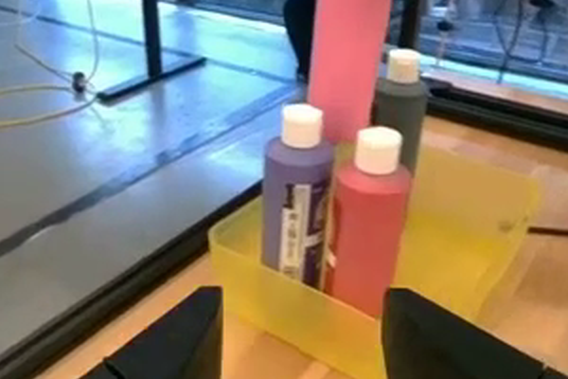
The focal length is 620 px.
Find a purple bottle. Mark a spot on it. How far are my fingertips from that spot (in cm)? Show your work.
Where the fingertips would meet: at (301, 314), depth: about 11.0 cm
Purple bottle: at (300, 156), depth: about 41.4 cm
Forward = object depth - fingertip depth = 41.4 - 11.0 = 30.4 cm
Right of the fingertips: about 2.7 cm
Down from the fingertips: about -5.3 cm
Distance = sqrt(forward^2 + right^2 + down^2) = sqrt(30.4^2 + 2.7^2 + (-5.3)^2) = 31.0 cm
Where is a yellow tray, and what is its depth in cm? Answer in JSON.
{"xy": [472, 199], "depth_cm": 57.7}
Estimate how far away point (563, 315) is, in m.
0.488
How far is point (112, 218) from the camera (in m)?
2.120
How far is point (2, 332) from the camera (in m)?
1.643
